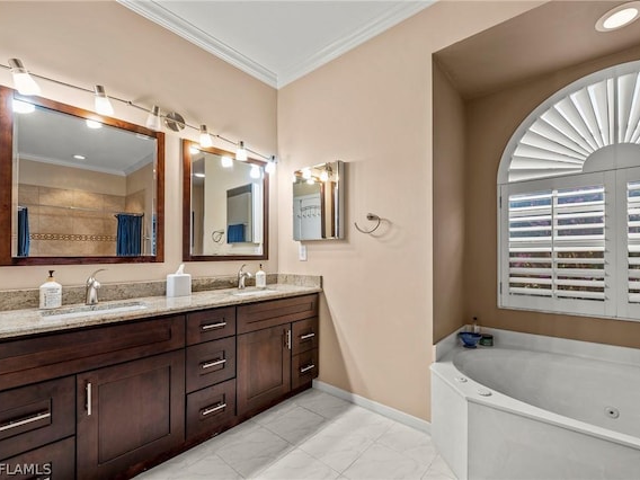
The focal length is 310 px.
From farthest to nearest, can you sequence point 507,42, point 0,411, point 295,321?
1. point 295,321
2. point 507,42
3. point 0,411

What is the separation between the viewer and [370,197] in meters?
2.30

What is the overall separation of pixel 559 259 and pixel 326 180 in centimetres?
179

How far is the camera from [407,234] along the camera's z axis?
2.08 metres

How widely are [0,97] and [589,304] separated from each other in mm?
3638

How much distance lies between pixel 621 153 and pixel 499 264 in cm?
101

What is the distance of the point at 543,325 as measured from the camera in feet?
6.94

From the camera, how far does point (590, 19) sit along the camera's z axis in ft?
5.23

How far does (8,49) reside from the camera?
5.55 feet

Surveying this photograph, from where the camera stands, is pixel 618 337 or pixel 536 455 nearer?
pixel 536 455

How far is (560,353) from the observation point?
203 cm

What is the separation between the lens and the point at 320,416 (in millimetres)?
2185

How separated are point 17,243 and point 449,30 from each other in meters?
2.77

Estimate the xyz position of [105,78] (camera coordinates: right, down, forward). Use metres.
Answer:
(-1.35, -1.02, 1.99)

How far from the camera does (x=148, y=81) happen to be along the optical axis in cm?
218

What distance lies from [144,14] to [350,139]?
5.44ft

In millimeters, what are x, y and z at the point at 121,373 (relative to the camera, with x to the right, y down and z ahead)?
(-978, 659, 1550)

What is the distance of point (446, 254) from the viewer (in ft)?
7.03

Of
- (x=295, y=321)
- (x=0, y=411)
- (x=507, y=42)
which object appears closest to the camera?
(x=0, y=411)

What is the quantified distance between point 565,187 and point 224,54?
2803 millimetres

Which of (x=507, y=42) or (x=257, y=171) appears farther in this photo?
(x=257, y=171)

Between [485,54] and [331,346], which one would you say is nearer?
[485,54]

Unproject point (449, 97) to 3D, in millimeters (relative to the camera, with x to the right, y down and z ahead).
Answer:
(950, -1047, 2202)
